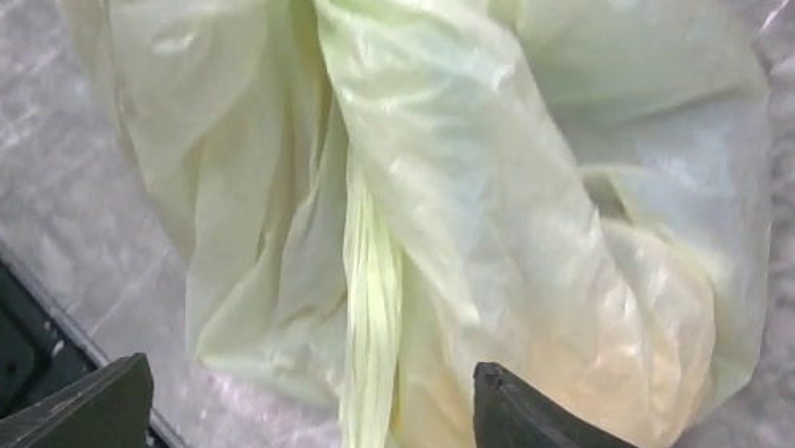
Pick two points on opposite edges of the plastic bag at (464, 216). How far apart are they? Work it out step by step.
Real size: about 19.7 cm
Edge pixels: (161, 216), (768, 216)
Size in pixels = 768 - 161 = 607 px
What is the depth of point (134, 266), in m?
0.337
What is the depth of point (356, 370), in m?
0.206
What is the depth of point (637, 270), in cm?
19.2
